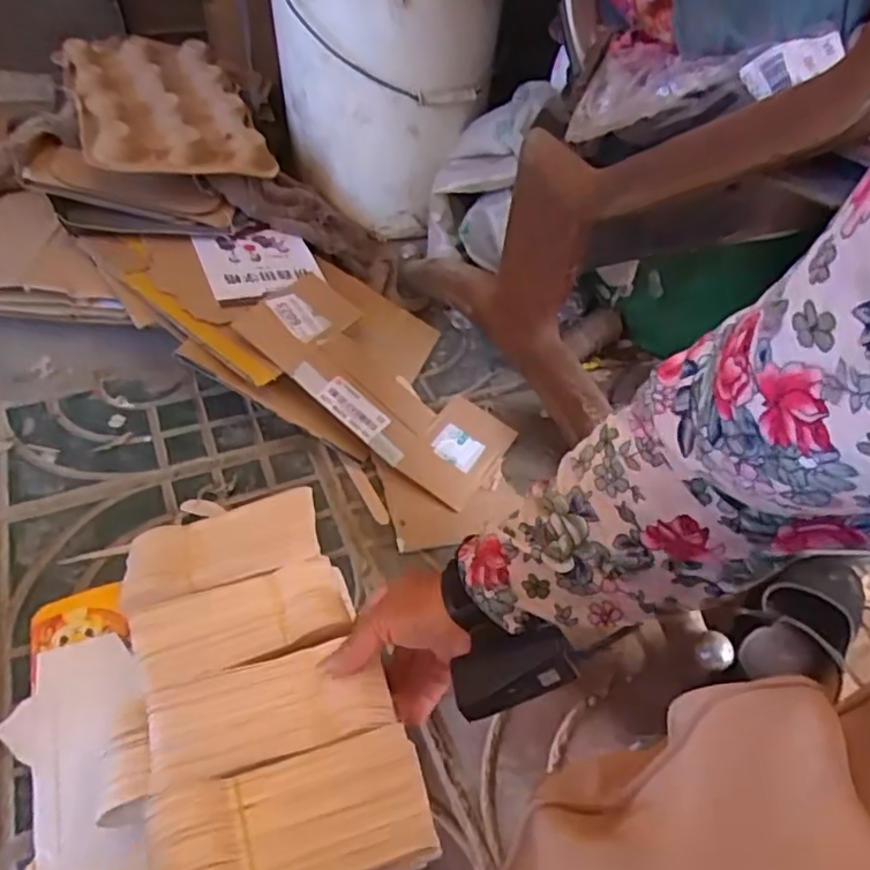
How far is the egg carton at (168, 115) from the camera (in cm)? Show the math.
Edges: (62, 45), (277, 174)
True span: about 36.2 cm
Span in the image = sqrt((277 - 62)^2 + (174 - 45)^2) = 251 px
Focal length: about 700 px
Depth = focal length * true span / span in the image = 700 * 36.2 / 251 = 101.0 cm
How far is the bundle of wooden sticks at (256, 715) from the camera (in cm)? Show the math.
Edges: (149, 747), (384, 676)
True span: about 16.8 cm
Span in the image = sqrt((384 - 149)^2 + (747 - 676)^2) = 245 px
Depth = focal length * true span / span in the image = 700 * 16.8 / 245 = 48.0 cm
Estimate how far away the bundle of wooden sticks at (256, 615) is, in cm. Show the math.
Edges: (135, 653), (347, 589)
True span: about 17.6 cm
Span in the image = sqrt((347 - 135)^2 + (653 - 589)^2) = 221 px
Depth = focal length * true span / span in the image = 700 * 17.6 / 221 = 55.7 cm
